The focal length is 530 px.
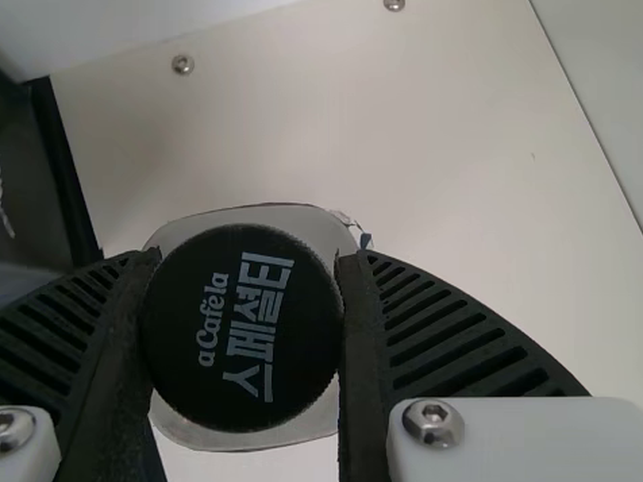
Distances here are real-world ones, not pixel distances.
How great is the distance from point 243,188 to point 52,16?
0.14 metres

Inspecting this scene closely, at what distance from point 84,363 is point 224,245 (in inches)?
1.16

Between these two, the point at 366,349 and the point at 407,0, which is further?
the point at 407,0

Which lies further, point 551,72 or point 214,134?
point 551,72

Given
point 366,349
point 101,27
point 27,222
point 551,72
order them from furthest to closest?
point 551,72
point 101,27
point 27,222
point 366,349

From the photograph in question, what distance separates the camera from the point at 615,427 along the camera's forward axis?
0.07m

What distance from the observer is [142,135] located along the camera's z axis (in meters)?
0.30

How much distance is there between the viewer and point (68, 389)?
0.247ft

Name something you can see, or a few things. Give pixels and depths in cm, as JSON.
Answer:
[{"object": "side wall", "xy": [639, 81], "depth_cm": 28.3}]

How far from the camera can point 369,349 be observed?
85 millimetres

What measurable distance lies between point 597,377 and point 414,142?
16.3 cm

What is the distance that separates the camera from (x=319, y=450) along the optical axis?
0.905 ft

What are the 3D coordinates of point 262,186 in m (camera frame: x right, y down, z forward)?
(-0.034, -0.031, 0.302)

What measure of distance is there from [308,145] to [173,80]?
90 millimetres

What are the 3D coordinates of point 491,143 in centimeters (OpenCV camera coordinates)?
(9.9, -5.7, 31.7)

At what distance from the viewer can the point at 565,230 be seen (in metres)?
0.31

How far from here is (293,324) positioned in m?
0.09

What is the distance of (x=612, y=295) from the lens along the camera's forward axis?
1.000ft
